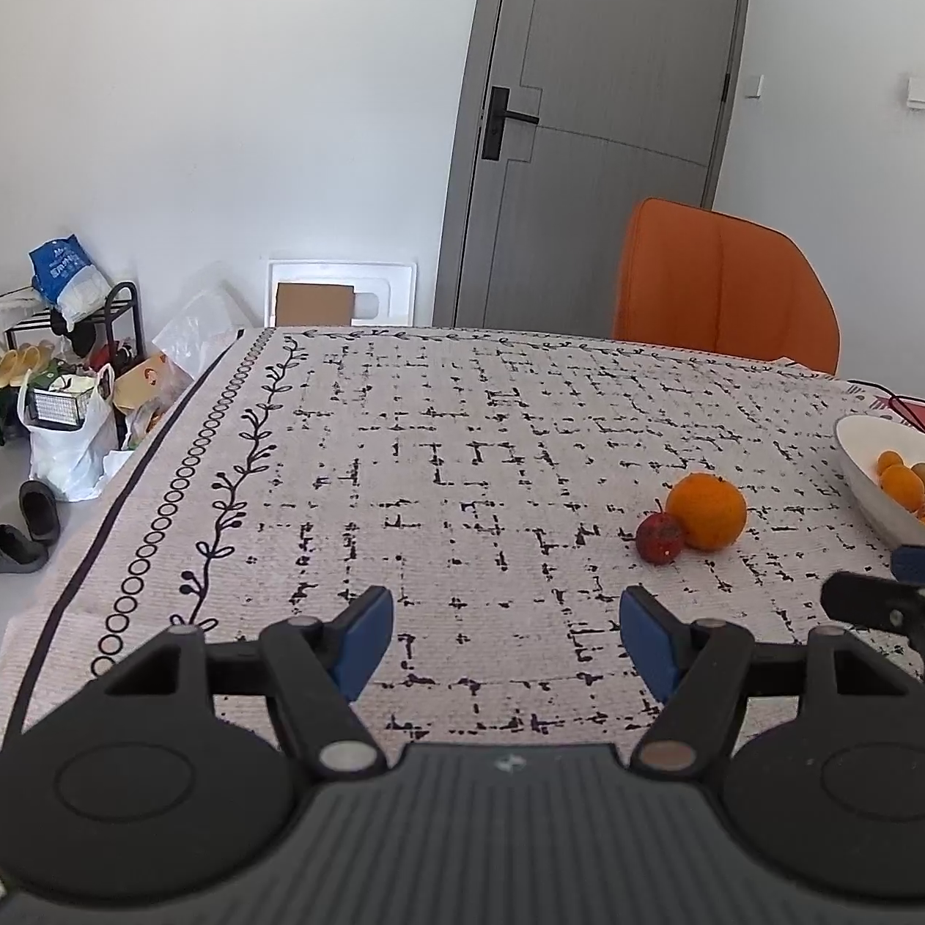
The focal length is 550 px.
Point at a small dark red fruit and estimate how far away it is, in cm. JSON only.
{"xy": [659, 539], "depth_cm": 25.3}
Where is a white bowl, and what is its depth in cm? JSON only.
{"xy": [863, 436], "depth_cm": 38.2}
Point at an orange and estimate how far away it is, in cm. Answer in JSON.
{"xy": [707, 505], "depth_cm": 25.9}
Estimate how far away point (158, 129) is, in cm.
116.5
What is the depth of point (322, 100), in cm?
126.4
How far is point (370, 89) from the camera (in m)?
1.276
